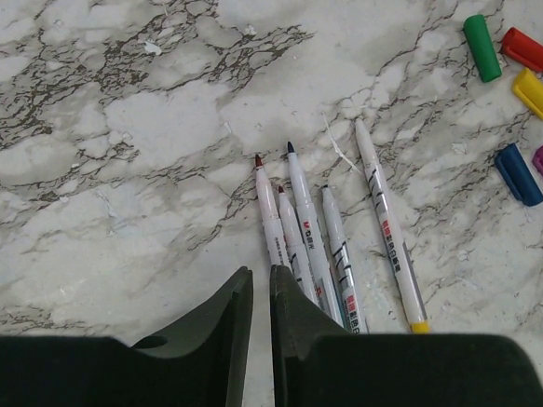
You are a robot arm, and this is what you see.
If I wanted my jaws lined up with the white pen at (305, 209), how far would I slide sideways? Answer: 0.022 meters right
what is distance of the blue cap at (514, 171) to the camera Answer: 0.230 meters
With respect to the gripper, is the blue cap at (514, 171) located on the left or on the right? Answer: Right
The gripper must shift which way to line up with the red cap at (524, 50), left or right? Answer: Right
Going 0.2 meters along the direction the fingers point: short of the red cap at (524, 50) still? Write 1 for yes and 0 for no. Answer: 0
Is the gripper going to be short of the white pen at (305, 209) even after moving 0.08 meters in the direction it points? Write 1 for yes and 0 for no. Answer: 0
